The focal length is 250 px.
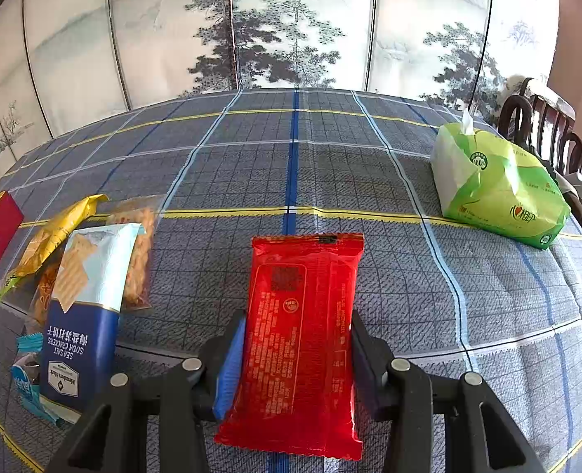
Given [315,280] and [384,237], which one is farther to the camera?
[384,237]

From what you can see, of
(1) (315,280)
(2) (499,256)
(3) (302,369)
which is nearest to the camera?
(3) (302,369)

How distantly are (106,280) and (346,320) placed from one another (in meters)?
0.119

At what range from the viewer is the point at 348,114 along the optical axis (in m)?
0.320

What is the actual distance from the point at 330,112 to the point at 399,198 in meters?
0.197

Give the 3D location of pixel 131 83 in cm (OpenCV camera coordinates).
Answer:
(-63.6, -62.2, 73.1)

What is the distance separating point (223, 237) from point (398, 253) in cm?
11.5

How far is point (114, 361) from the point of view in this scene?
4.06 inches

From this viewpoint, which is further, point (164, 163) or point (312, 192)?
point (164, 163)

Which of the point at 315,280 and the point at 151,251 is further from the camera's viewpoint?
the point at 151,251

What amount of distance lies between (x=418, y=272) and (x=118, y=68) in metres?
1.162

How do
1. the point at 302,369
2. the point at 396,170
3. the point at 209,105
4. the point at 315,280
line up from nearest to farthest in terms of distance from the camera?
the point at 302,369 → the point at 315,280 → the point at 396,170 → the point at 209,105

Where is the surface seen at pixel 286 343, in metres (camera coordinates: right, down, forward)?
(-0.002, 0.044, 0.099)

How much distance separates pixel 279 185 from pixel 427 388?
17.5 cm

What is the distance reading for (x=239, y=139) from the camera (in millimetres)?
263

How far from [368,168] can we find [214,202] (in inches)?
5.51

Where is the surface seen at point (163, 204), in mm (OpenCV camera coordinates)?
(-105, -27, 190)

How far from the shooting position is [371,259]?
15.0cm

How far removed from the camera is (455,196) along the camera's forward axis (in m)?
0.161

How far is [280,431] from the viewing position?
3.02 inches

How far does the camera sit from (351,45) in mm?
705

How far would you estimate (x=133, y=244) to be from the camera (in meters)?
0.124

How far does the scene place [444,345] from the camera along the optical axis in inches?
4.25
